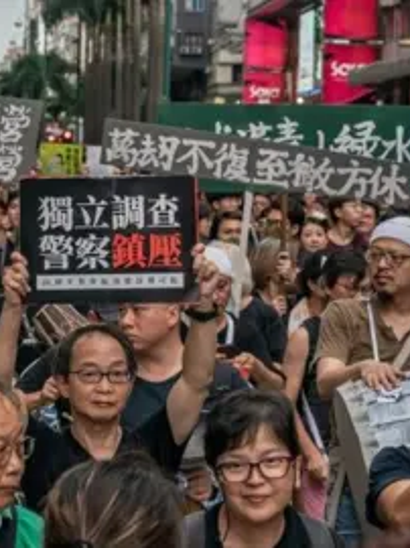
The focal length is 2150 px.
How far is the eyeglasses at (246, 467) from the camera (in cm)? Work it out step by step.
Endpoints: (216, 469), (292, 462)
Actual span ≈ 18.7 cm
Apparent span = √((292 − 216)² + (469 − 462)²) = 76 px
Distance = focal length × actual span / apparent span = 2150 × 18.7 / 76 = 529.0 cm
